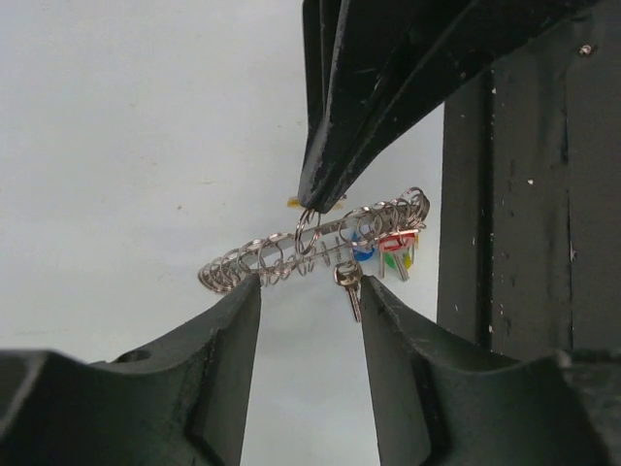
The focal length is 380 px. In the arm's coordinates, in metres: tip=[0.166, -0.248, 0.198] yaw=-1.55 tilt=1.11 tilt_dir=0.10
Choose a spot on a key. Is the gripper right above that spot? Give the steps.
Key: at (347, 272)
Spot straight below the gripper: (349, 302)
Offset right in the image ≈ 0.000 m
Offset up in the image ≈ 0.026 m
Image right, in the arm's axes = (cos(yaw), sin(yaw)) = (cos(-1.55), sin(-1.55)) = (0.021, -1.000)
Image up, in the arm's axes = (-sin(yaw), cos(yaw)) = (1.000, 0.021)
Move = offset right · image right + offset up · image up = 0.000 · (0.021, -1.000) + 0.026 · (1.000, 0.021) = (0.026, 0.001) m
New position = tip + move = (0.166, -0.248) + (0.026, 0.001) = (0.192, -0.247) m
Length of the move = √(0.026² + 0.001²) = 0.026 m
Lined up (within 0.02 m)? 0.026 ≥ 0.02, so no
